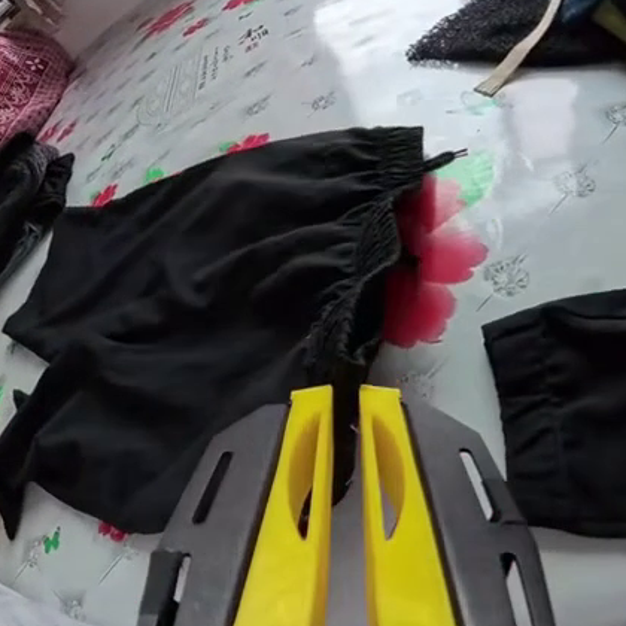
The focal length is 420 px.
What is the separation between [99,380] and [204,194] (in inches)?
11.29

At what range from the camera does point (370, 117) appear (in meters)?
0.543

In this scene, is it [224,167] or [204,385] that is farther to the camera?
[224,167]

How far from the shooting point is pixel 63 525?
44.9cm

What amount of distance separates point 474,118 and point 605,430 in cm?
38.6

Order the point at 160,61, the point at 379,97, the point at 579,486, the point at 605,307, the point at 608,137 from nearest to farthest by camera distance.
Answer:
the point at 579,486, the point at 605,307, the point at 608,137, the point at 379,97, the point at 160,61

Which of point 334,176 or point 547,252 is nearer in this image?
point 547,252

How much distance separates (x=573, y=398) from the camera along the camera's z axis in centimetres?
26.6

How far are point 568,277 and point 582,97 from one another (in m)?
0.274

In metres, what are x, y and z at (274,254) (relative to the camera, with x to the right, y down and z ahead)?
(-0.039, -0.061, 0.434)

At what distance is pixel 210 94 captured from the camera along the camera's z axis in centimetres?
80.8

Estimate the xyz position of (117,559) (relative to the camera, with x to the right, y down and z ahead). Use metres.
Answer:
(-0.228, 0.266, 0.385)

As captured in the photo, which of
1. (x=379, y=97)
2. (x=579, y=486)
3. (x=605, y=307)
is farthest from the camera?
(x=379, y=97)

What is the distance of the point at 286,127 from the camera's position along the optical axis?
61.4 cm

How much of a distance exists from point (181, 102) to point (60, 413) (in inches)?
27.46

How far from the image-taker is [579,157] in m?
0.379

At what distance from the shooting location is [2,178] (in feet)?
2.683

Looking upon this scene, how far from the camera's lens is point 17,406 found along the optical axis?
1.989 ft

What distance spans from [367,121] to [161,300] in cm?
35.3

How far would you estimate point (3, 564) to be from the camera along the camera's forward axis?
0.473 meters

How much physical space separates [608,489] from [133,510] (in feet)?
1.459

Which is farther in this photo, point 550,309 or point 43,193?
point 43,193

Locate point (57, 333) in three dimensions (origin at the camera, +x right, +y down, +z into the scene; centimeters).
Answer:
(-42.3, 1.7, 62.3)
